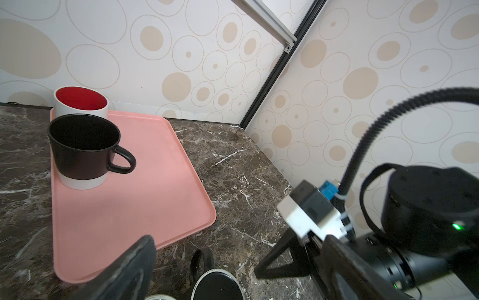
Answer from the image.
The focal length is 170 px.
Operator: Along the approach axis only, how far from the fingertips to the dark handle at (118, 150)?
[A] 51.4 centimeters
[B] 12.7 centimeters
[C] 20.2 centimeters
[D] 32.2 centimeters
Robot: [C]
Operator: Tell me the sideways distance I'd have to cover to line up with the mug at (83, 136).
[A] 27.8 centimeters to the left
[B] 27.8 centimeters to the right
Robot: [A]
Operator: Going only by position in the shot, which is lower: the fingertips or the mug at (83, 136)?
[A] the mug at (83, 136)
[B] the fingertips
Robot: [B]
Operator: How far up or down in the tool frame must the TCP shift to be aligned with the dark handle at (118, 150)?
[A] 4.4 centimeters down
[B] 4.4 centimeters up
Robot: [A]
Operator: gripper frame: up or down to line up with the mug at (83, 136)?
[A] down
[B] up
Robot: [A]
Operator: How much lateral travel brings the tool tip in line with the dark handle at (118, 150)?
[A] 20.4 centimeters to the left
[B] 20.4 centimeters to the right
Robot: [A]
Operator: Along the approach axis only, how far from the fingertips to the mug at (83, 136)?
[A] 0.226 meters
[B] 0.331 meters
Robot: [A]
